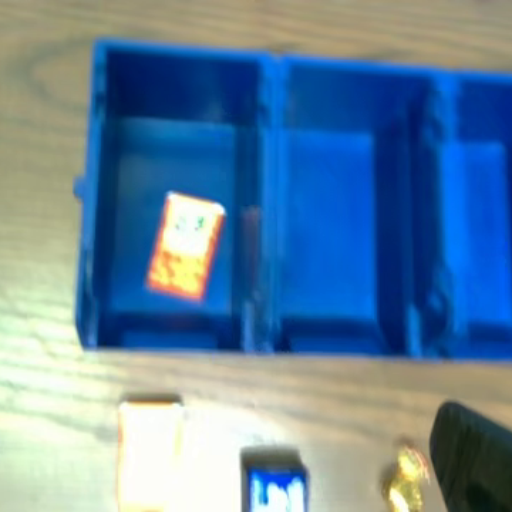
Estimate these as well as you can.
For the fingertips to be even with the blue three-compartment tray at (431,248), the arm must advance 7 in.
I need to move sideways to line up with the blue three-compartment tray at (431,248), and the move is 5 in to the right.
